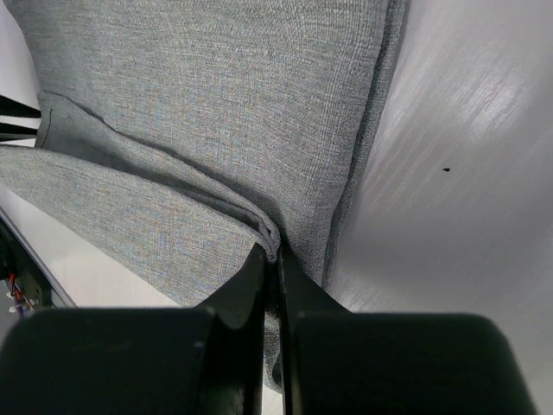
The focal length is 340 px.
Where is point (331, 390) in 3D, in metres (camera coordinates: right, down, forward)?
(0.005, 0.016, 0.029)

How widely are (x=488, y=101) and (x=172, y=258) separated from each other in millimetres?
155

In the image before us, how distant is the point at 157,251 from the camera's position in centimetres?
18.6

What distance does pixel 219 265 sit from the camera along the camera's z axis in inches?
6.41

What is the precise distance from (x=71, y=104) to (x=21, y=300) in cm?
36.7

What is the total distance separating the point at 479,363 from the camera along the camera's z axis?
30 mm

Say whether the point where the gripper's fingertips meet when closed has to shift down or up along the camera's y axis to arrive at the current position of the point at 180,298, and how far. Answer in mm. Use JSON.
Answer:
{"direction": "down", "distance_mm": 33}

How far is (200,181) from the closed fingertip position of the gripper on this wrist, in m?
0.047

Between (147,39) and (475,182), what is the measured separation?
0.157 metres

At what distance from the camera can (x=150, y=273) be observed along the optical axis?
19.4 centimetres

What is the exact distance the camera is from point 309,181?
124 mm

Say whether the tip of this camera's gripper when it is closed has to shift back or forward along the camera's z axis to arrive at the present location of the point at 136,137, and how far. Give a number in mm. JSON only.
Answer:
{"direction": "forward", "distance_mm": 39}

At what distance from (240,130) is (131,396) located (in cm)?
12.3

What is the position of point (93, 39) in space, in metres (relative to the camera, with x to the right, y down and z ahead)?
(-0.104, -0.095, 0.189)

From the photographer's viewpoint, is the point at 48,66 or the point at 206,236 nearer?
the point at 206,236

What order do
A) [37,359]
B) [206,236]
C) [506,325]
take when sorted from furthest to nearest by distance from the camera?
[206,236], [506,325], [37,359]

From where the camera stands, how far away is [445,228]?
11.0 cm

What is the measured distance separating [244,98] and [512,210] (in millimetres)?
101

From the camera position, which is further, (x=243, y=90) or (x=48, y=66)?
(x=48, y=66)

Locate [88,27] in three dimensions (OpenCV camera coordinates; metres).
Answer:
(-0.107, -0.101, 0.188)

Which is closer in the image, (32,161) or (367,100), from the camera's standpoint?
(367,100)

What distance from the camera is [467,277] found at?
110 millimetres

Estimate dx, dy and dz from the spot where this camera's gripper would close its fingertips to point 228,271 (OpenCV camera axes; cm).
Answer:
(-2.1, 1.2, 1.1)

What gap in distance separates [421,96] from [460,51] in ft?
0.049

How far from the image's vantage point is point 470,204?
103 millimetres

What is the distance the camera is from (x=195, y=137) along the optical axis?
0.523 feet

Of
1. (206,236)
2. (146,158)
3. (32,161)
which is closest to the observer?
(206,236)
